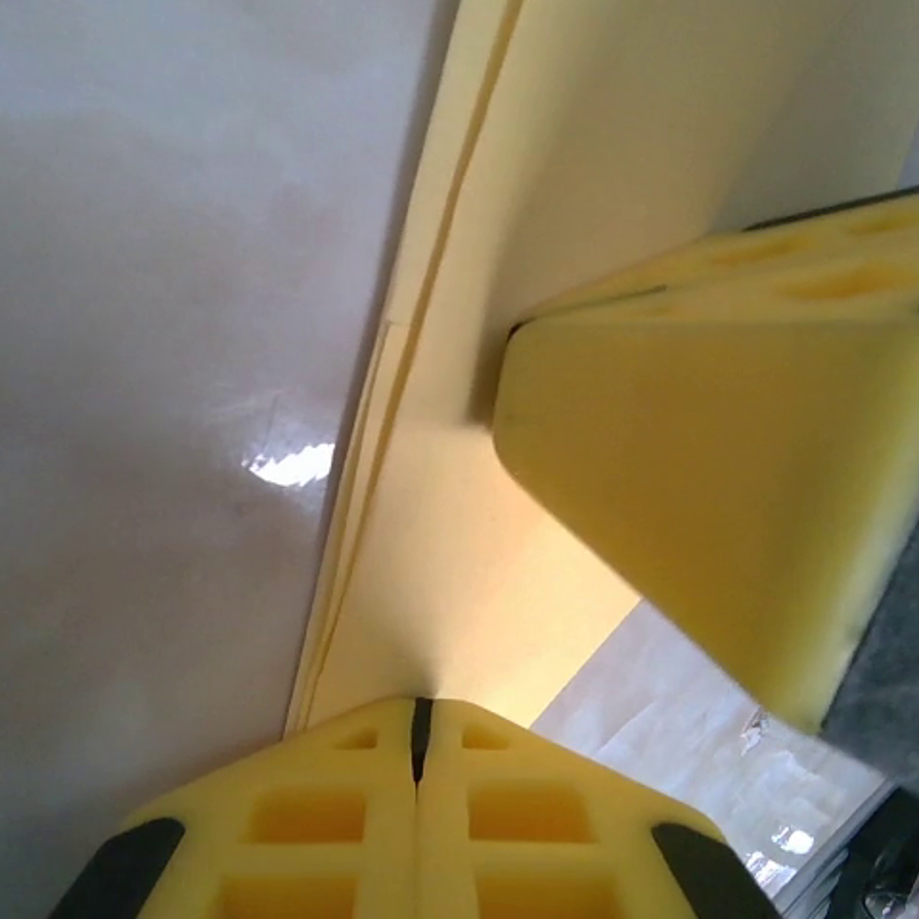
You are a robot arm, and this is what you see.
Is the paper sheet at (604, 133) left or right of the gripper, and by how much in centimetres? 1.9 cm right.
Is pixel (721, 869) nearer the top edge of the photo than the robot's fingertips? No.
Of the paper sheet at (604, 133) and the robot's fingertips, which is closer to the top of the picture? The paper sheet at (604, 133).
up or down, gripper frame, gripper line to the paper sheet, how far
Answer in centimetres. 6.9 cm up.
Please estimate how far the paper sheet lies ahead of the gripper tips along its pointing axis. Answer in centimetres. 1.6 cm.
